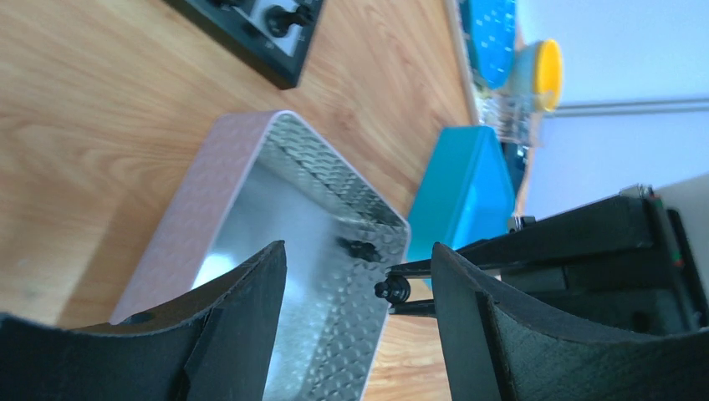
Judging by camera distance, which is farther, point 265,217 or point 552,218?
point 265,217

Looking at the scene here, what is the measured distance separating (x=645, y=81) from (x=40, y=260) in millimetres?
1015

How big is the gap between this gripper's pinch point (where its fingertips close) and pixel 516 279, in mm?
89

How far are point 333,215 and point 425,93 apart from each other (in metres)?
0.201

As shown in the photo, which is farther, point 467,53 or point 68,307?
point 467,53

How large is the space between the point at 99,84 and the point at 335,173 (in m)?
0.138

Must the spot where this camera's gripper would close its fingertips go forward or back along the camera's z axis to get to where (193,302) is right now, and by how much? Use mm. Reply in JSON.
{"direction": "back", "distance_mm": 66}

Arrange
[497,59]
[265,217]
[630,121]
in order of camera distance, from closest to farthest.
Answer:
[265,217] < [497,59] < [630,121]

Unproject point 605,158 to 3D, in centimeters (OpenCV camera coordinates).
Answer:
(58.6, -11.0, 85.7)

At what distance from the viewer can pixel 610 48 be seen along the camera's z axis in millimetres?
711

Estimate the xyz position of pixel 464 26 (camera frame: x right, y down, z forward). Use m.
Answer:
(0.125, -0.215, 0.435)

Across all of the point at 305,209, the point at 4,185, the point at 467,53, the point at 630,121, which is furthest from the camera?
the point at 630,121

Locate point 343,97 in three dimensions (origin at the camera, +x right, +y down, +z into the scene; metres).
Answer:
(-0.015, -0.087, 0.296)

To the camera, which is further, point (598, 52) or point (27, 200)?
point (598, 52)

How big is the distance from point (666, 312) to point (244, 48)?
0.766ft

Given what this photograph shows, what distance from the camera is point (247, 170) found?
16.9cm

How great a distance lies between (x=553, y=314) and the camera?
0.255 feet

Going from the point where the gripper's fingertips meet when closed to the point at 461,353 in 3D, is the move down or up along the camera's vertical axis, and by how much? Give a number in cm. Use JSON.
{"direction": "down", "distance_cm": 2.5}

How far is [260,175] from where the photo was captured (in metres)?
0.232

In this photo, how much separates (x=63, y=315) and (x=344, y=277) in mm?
197

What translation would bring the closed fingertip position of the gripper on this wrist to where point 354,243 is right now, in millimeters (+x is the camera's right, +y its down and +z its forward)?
(-4, 17, 164)

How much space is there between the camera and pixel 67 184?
0.504ft

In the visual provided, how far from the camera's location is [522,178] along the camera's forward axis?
708mm

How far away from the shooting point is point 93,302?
0.166 meters

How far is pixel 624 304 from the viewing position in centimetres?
14.4

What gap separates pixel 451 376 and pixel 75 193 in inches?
6.69

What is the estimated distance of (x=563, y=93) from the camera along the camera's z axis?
88.5cm
